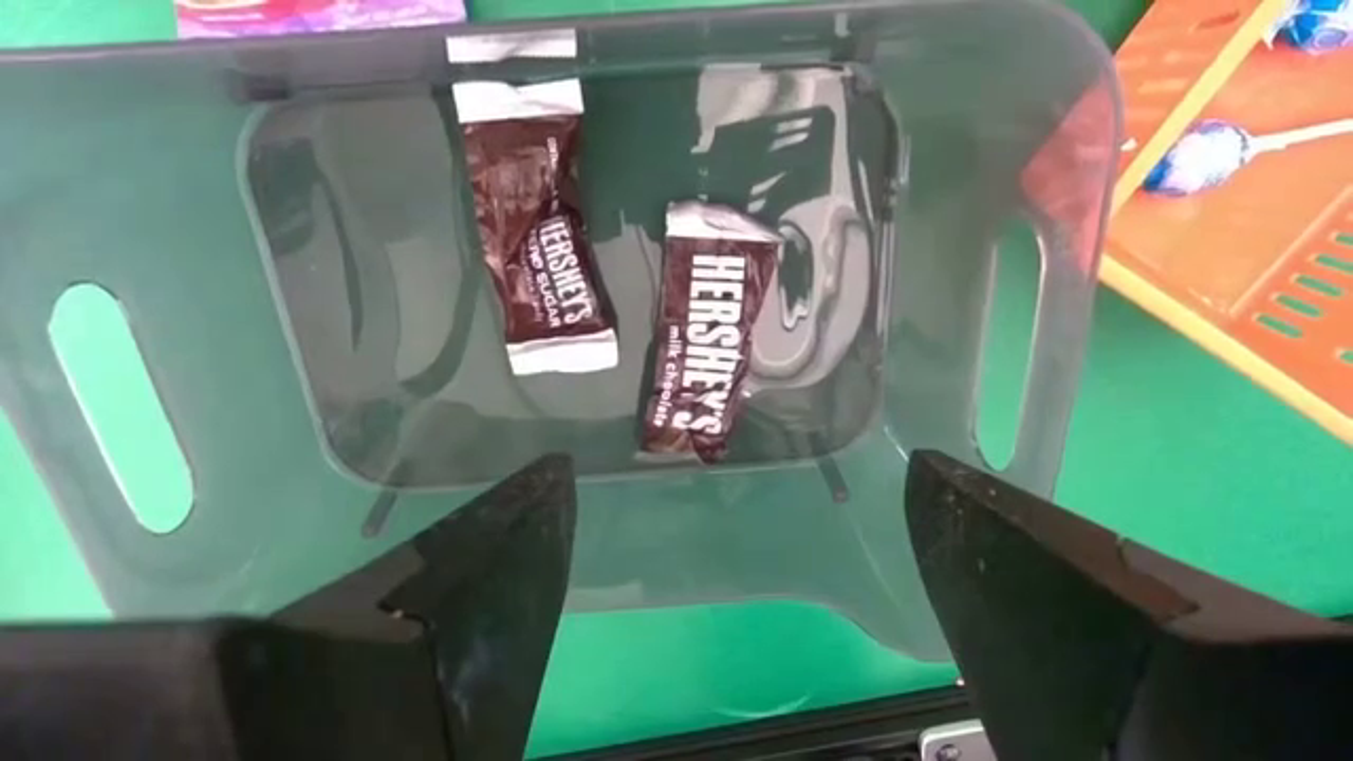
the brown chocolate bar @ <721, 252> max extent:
7.0 cm
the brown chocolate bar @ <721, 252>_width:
2.6 cm
